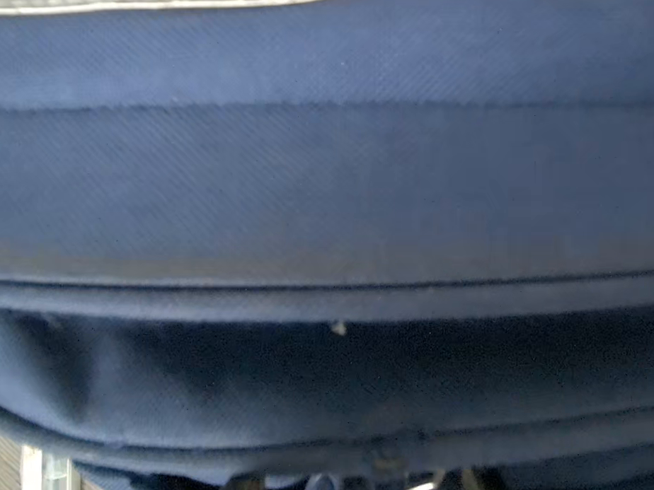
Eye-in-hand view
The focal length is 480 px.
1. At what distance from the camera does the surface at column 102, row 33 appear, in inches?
It's 3.2 in away.
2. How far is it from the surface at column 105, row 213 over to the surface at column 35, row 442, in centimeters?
Looks like 4.5 cm.
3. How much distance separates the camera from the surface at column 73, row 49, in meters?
The depth is 0.083 m.
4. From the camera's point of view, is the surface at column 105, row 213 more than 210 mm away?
no
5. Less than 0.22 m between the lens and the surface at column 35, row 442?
yes
